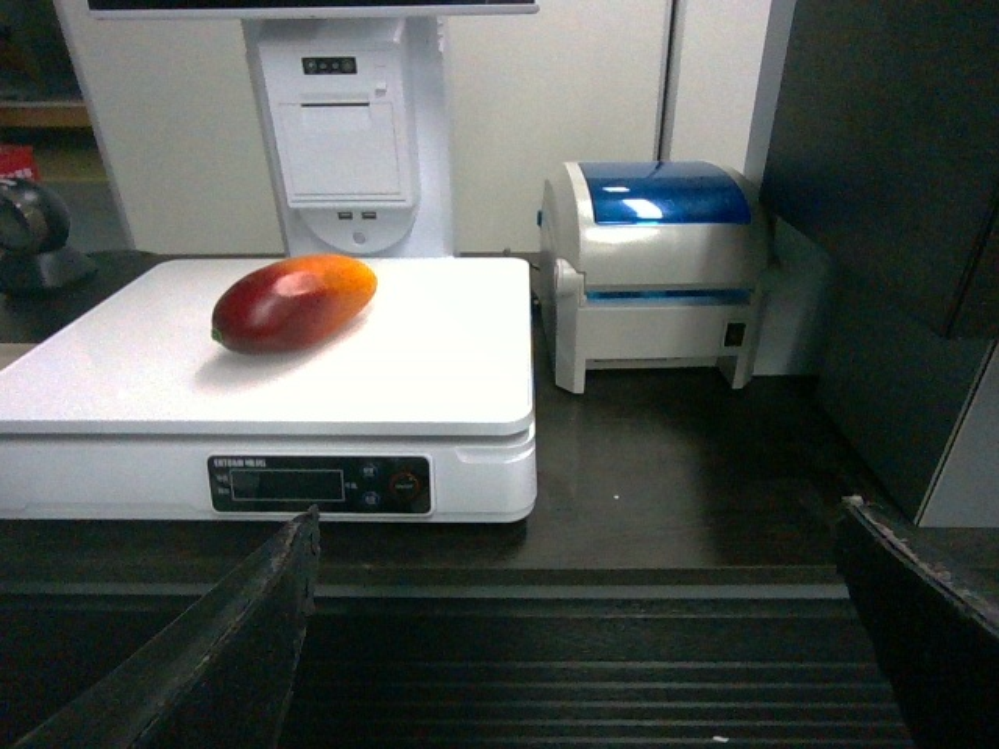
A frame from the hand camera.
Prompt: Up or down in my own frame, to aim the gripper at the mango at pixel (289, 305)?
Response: Move down.

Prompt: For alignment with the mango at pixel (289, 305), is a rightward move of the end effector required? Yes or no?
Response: no

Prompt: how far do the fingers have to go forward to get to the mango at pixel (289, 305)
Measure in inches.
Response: About 11.6 in along the axis.

